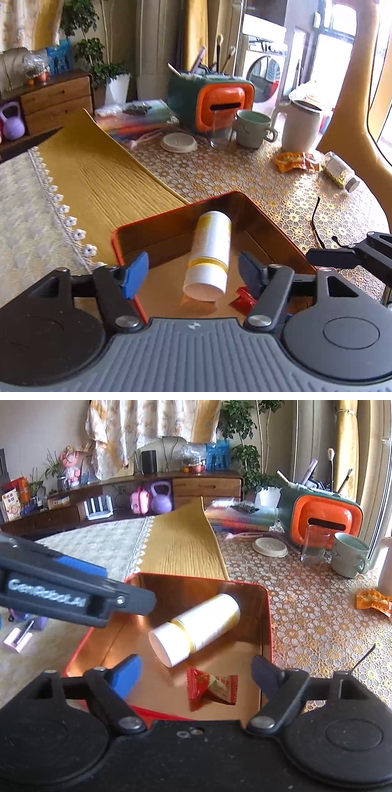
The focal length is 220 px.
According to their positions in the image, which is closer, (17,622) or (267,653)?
(267,653)

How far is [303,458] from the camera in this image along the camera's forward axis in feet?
4.129

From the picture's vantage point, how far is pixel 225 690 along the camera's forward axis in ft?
0.679

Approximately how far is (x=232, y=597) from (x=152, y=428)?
176.7cm

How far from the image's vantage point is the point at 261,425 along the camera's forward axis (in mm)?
1278

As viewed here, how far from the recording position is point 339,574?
15.97 inches

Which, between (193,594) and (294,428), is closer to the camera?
(193,594)

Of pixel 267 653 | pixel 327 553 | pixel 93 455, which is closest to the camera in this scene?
pixel 267 653

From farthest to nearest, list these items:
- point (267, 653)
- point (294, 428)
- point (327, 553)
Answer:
point (294, 428), point (327, 553), point (267, 653)

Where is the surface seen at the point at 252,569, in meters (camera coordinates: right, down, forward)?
(0.108, -0.052, 0.421)

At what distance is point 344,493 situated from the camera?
3.653 ft

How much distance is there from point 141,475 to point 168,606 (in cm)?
169.2

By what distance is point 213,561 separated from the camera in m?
0.434

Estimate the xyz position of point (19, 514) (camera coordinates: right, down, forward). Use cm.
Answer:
(-184.8, -88.2, 170.1)

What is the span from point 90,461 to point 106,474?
0.772 feet

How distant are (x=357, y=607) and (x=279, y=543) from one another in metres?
0.238

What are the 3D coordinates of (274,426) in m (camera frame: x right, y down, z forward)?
(0.593, -1.301, 1.265)

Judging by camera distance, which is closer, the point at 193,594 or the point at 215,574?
the point at 193,594

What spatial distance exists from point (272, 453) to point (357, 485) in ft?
2.262

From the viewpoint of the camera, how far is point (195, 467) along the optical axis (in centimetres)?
153.1

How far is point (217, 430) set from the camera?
53.32 inches

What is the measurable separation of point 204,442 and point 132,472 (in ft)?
2.151

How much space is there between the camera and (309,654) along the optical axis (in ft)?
0.847
